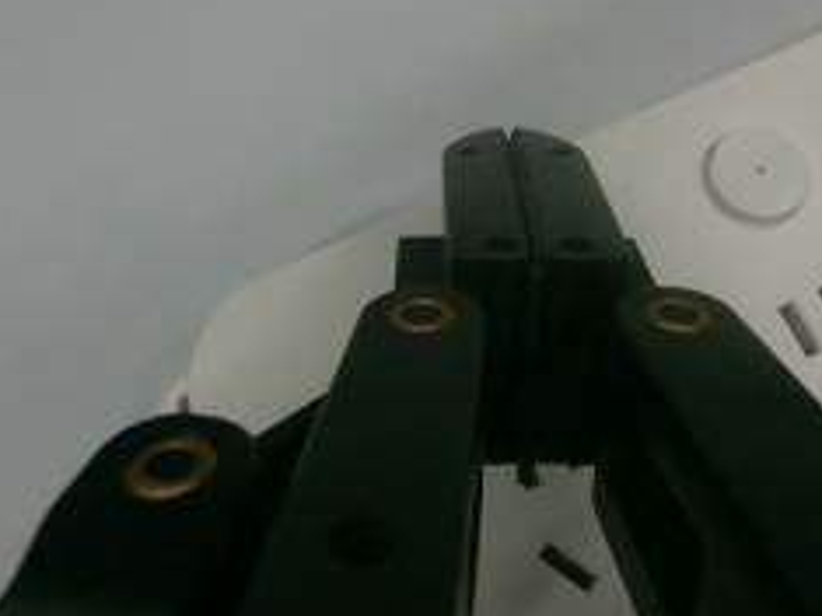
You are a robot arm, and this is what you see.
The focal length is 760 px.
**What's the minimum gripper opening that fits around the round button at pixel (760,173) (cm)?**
1.5 centimetres

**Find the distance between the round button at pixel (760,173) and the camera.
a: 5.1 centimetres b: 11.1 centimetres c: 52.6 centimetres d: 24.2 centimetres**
b: 11.1 centimetres

